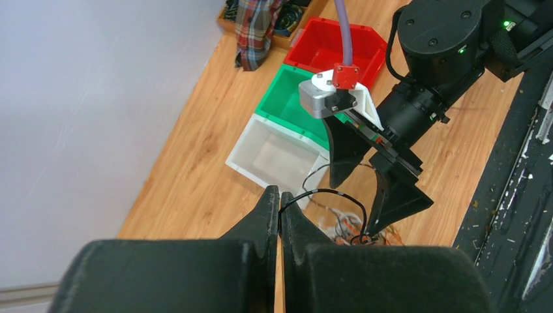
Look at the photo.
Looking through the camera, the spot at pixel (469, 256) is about 17.3 inches away.
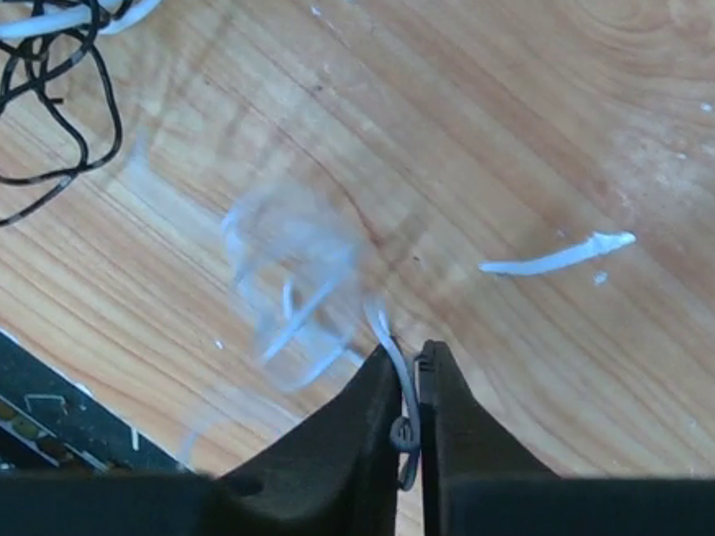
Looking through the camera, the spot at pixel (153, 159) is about 6.6 inches away.
